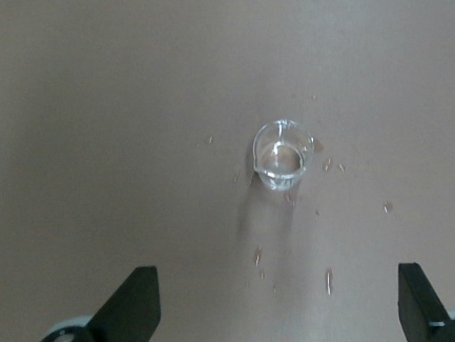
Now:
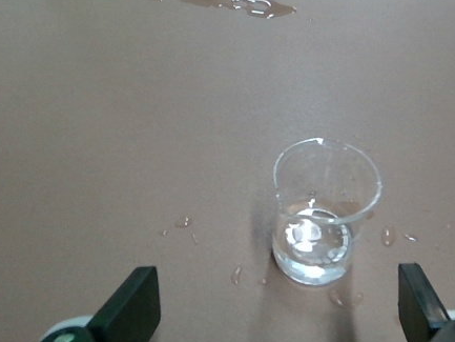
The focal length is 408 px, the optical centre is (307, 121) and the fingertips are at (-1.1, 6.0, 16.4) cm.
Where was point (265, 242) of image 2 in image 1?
[252, 165]
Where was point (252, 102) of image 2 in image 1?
[259, 43]
